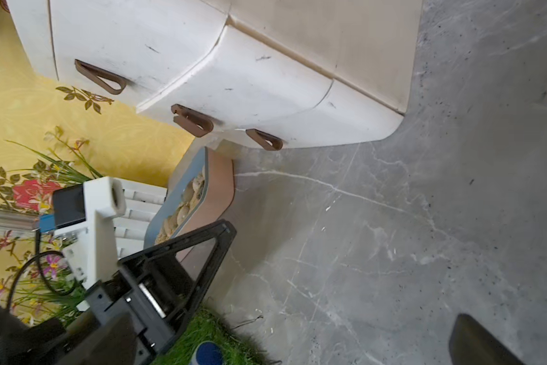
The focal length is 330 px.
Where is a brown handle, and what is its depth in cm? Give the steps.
Position in the image: (190, 120)
Edge pixels: (171, 111), (211, 131)
Size in the image = √((211 - 171)² + (131 - 111)²) = 45 px
Physical size ≈ 4.2 cm
Depth = focal length × physical size / size in the image = 330 × 4.2 / 45 = 30.8 cm
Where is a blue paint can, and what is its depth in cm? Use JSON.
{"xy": [206, 363], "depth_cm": 33.5}
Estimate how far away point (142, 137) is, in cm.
68.5
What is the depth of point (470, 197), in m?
0.203
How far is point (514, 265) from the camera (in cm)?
17.5
